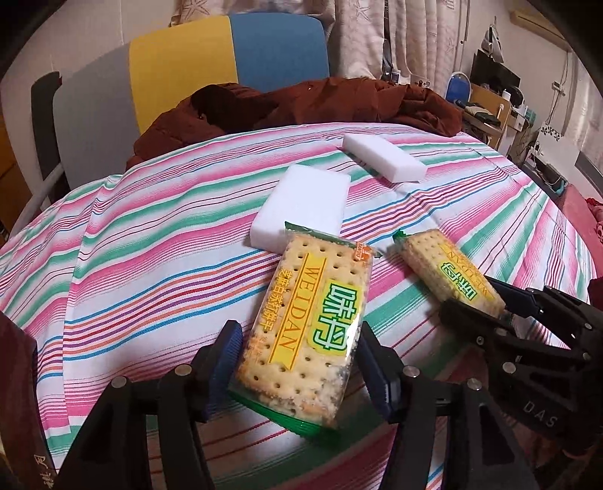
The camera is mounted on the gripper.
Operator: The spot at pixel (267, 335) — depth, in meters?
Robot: 0.099 m
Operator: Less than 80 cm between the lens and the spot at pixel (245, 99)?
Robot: yes
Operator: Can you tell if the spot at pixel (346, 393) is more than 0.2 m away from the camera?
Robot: no
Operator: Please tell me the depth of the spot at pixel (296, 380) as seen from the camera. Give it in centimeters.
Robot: 8.9 cm
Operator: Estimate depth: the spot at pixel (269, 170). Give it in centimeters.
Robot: 22.9 cm
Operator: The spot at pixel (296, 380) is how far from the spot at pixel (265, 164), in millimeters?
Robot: 223 mm
